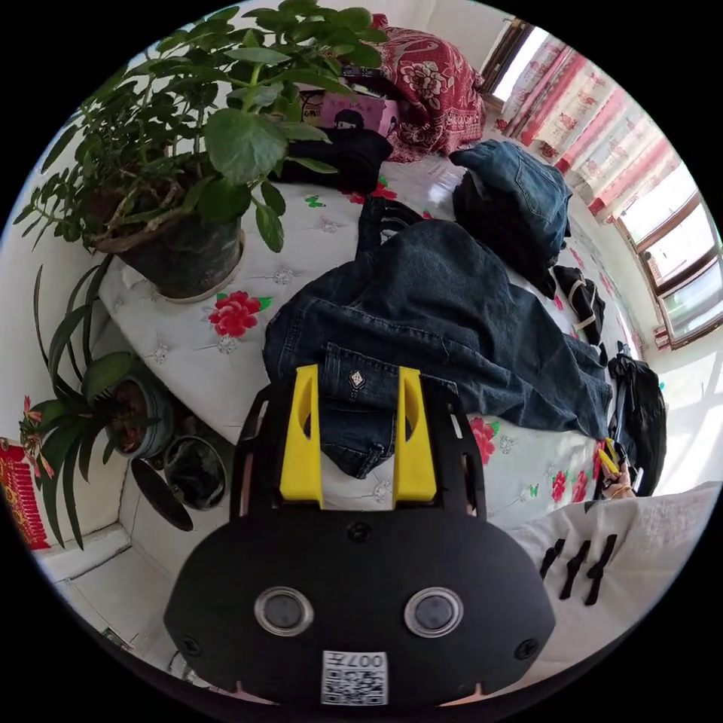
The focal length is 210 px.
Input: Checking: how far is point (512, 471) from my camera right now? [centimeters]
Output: 31.3 centimetres
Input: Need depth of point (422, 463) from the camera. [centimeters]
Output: 7.0 centimetres
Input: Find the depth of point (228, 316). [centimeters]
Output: 28.6 centimetres
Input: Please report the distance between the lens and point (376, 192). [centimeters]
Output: 42.9 centimetres
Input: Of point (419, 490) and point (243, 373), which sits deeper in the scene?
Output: point (243, 373)
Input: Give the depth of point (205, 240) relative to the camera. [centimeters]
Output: 18.2 centimetres
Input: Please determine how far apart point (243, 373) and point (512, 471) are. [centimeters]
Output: 48.9 centimetres
